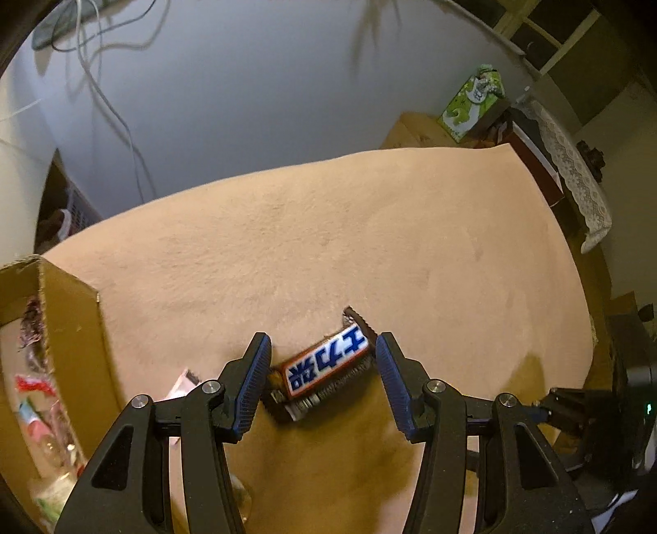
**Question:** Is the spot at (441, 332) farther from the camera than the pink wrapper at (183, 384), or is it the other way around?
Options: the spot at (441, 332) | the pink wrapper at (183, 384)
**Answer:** the spot at (441, 332)

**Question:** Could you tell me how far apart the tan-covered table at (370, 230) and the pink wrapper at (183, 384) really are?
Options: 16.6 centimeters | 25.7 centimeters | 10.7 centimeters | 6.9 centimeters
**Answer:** 16.6 centimeters

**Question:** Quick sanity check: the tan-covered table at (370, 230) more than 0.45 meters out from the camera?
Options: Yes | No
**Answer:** No

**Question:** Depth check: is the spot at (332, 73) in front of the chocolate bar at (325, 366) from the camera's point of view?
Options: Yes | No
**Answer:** No

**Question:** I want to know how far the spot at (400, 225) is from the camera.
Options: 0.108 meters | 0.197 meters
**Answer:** 0.197 meters

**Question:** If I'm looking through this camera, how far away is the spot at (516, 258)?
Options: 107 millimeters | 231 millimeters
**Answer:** 231 millimeters

